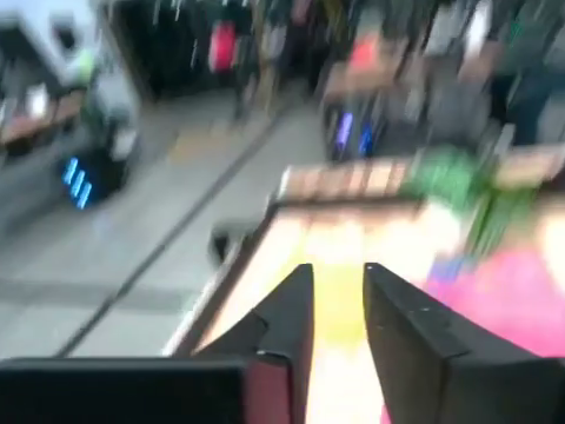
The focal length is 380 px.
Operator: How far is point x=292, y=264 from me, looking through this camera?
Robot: 0.67 metres
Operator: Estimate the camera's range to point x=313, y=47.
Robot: 4.20 metres
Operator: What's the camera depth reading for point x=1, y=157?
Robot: 3.25 metres
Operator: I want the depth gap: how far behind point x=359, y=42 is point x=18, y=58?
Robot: 1.26 metres
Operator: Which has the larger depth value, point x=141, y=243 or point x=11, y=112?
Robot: point x=11, y=112
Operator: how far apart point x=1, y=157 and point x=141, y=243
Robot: 1.51 metres
